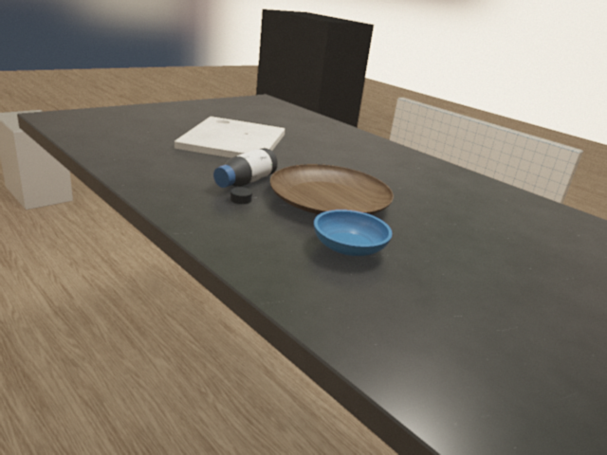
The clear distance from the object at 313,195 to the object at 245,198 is 1.1 inches.
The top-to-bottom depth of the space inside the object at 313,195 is 0.7 inches.
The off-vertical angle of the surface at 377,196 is 66 deg.
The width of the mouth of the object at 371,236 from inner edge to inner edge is 3.4 inches.
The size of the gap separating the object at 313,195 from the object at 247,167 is 0.5 inches.
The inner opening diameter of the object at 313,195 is 7.0 inches.
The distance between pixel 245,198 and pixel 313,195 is 4.2 inches.
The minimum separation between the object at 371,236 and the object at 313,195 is 0.2 inches.
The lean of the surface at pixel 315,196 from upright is 90 deg.
